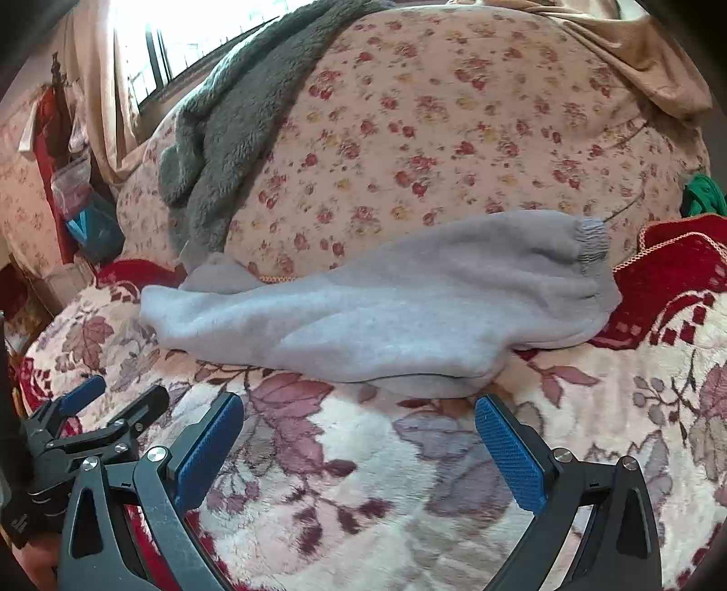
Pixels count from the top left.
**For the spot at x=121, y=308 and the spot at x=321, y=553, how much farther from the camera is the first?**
31.3 centimeters

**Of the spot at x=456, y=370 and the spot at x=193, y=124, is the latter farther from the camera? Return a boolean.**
true

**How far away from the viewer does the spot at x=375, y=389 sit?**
26.7 centimeters

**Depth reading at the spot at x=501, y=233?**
30.0 centimeters

